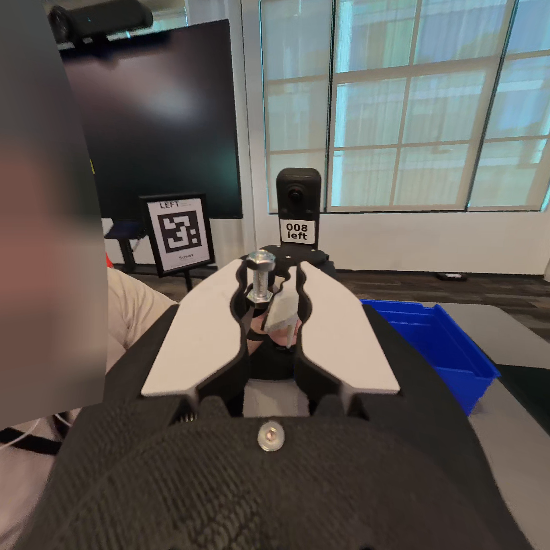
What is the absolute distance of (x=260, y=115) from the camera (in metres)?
2.566

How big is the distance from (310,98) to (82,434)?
3149mm

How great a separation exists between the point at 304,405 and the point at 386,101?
304.6 centimetres

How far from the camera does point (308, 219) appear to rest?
248mm

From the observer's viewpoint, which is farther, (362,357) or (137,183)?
(137,183)

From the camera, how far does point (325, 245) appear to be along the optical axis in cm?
293.9

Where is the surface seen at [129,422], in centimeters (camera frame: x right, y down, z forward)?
(-3.5, 3.6, 5.6)

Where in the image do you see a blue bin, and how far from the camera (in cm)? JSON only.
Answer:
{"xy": [446, 342], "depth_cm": 45.9}

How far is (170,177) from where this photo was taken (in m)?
1.472

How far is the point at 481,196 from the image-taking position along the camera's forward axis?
253.3cm

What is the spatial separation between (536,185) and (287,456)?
3.735 meters

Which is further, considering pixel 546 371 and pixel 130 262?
pixel 130 262

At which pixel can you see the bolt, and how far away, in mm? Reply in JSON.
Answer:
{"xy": [259, 282], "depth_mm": 149}

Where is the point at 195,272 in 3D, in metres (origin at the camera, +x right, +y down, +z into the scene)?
(-0.616, -0.017, 1.782)

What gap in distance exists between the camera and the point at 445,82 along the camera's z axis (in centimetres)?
226.4

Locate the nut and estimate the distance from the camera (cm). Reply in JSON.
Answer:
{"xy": [261, 261], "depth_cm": 14.0}

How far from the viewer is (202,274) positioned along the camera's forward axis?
1.771 m

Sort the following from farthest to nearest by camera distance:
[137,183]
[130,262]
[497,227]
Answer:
1. [497,227]
2. [130,262]
3. [137,183]

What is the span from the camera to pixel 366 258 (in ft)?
9.535

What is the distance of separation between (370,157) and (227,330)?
10.005 feet
